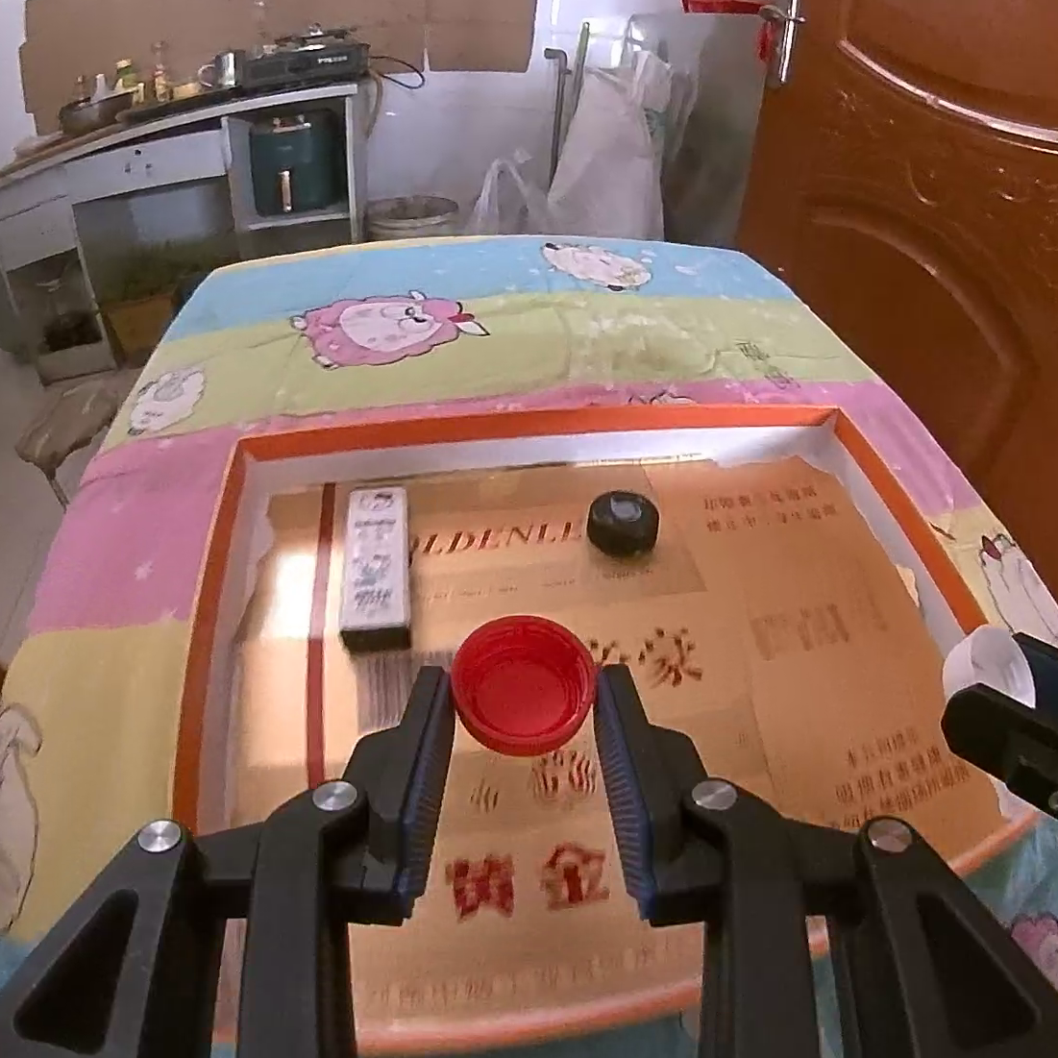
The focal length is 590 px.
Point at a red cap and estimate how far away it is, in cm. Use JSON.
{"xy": [524, 680], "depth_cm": 12.7}
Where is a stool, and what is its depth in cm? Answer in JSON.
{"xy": [76, 416], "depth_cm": 90.0}
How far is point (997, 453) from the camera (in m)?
0.489
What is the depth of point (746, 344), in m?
0.391
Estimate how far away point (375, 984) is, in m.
0.129
